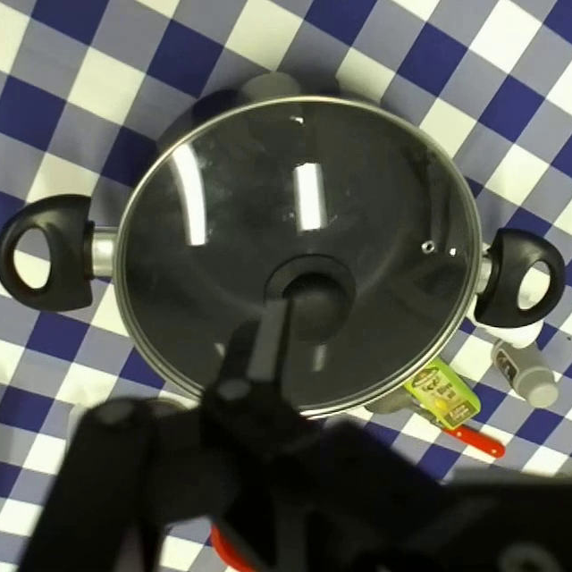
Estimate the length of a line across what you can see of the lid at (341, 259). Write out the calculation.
Real size ≈ 23.9 cm
Endpoints: (123, 218), (474, 285)
Size in pixels = sqrt((474 - 123)^2 + (285 - 218)^2) = 357 px
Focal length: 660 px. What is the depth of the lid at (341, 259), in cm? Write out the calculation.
Distance = focal length * real size / size in pixels = 660 * 23.9 / 357 = 44.2 cm
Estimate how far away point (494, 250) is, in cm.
47.1
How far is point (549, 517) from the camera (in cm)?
8.8
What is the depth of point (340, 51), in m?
0.49
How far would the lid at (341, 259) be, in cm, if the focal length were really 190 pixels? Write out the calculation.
Distance = focal length * real size / size in pixels = 190 * 23.9 / 357 = 12.7 cm
